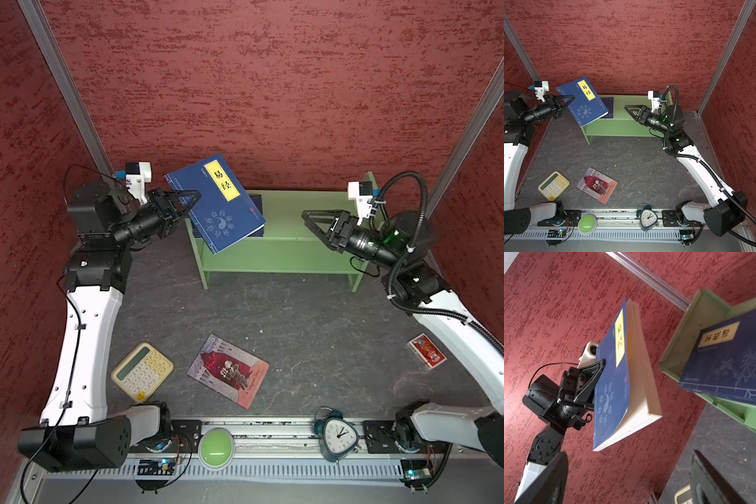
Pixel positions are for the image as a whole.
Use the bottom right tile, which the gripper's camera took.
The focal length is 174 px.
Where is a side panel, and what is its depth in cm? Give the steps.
Position in the image: (682, 339)
Edge pixels: (662, 371), (718, 296)
Size in pixels = sqrt((718 - 662)^2 + (371 - 296)^2) = 94 px
True size: about 20.2 cm
Depth = focal length * true size / size in pixels = 174 * 20.2 / 94 = 37.4 cm
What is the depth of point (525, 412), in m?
0.670
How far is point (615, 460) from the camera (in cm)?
72.2
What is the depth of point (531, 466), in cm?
35.3
